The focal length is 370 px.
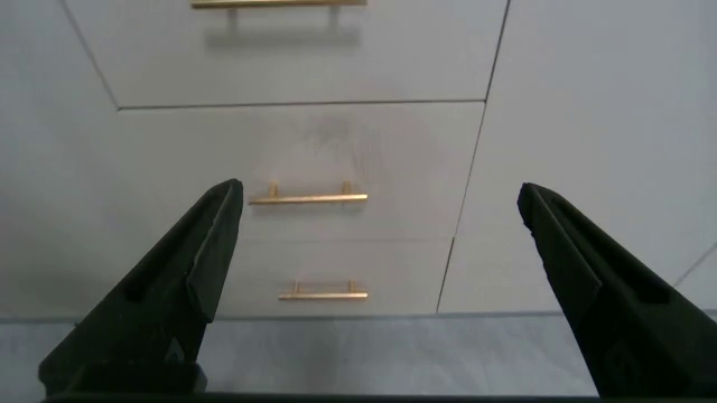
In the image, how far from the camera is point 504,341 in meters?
0.77

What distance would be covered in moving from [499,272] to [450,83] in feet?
1.33

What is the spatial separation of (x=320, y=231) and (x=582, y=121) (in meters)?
0.38

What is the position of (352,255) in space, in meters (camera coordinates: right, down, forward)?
(-0.007, 0.095, 0.615)

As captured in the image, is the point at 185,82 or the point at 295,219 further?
the point at 295,219

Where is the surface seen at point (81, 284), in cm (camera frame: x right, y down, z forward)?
(-53.0, 16.6, 69.5)

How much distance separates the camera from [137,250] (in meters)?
0.61

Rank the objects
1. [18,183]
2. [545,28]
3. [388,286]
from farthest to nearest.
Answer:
[388,286], [18,183], [545,28]

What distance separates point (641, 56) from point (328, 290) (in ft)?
1.88

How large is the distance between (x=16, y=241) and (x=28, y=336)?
1.356ft

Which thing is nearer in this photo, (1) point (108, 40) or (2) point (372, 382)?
(1) point (108, 40)

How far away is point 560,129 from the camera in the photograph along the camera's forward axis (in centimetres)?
44.3

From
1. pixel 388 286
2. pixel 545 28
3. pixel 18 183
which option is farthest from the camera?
pixel 388 286

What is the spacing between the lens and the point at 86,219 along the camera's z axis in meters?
0.55

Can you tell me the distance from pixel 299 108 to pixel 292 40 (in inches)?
2.98

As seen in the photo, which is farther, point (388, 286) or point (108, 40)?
point (388, 286)

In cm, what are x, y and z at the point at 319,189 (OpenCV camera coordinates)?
(-5.1, -1.3, 50.6)

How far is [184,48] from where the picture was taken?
367 millimetres

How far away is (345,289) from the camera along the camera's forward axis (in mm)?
693

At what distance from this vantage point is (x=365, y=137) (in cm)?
44.5

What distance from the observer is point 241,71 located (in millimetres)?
385

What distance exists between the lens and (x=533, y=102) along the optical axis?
1.367 feet

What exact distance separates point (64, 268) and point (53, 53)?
45.2 cm
